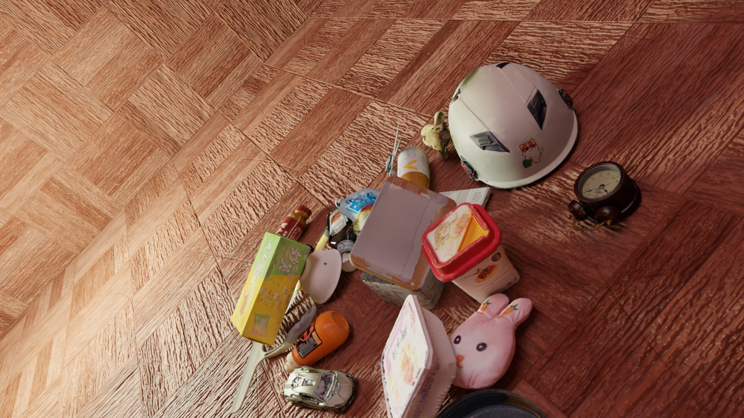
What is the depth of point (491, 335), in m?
0.734
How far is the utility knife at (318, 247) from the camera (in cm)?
117.3
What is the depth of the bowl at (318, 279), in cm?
110.3
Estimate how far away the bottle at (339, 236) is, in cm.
117.0
